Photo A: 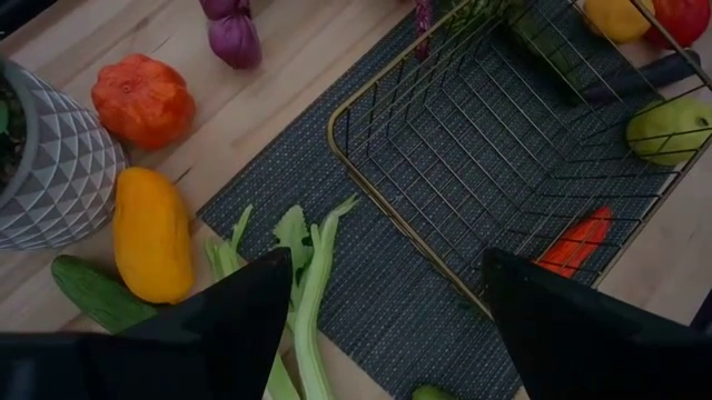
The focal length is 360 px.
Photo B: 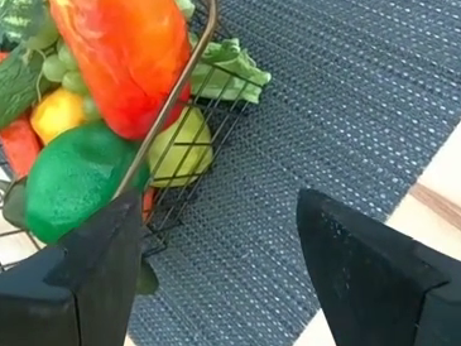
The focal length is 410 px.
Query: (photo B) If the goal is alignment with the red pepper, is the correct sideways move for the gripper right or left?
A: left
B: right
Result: A
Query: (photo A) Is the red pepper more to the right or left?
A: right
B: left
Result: A
